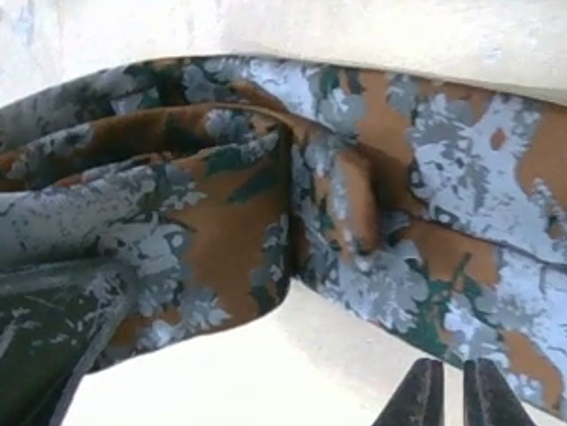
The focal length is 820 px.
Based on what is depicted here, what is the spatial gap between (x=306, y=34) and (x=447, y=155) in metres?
0.061

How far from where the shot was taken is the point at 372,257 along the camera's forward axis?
21.5 cm

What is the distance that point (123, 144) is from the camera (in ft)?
0.768

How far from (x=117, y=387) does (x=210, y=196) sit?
0.221 m

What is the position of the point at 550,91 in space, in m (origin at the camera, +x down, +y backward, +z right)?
(-0.026, -0.170, 0.057)

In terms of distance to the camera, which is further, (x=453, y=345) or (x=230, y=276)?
(x=230, y=276)

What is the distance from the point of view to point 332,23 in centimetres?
22.0

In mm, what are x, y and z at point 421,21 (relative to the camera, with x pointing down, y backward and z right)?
(-45, -195, 33)

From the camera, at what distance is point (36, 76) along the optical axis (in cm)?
37.5

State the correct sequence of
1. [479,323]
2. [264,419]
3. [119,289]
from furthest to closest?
1. [264,419]
2. [119,289]
3. [479,323]

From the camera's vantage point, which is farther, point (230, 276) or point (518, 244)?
point (230, 276)

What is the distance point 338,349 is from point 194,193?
0.075 m

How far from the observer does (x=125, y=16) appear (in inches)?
11.94

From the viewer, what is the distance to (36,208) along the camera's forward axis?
0.646 ft

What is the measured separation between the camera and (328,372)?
26.6cm

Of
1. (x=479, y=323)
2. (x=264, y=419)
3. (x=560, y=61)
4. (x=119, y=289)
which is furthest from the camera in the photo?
(x=264, y=419)

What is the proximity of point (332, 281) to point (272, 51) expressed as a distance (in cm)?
6.8

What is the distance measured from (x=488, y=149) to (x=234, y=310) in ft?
0.292

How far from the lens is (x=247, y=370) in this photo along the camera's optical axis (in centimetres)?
30.6

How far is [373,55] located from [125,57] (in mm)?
128

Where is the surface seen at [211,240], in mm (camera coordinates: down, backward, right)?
(7, -221, -17)

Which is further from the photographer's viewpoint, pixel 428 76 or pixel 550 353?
pixel 428 76

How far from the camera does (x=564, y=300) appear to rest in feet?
0.558
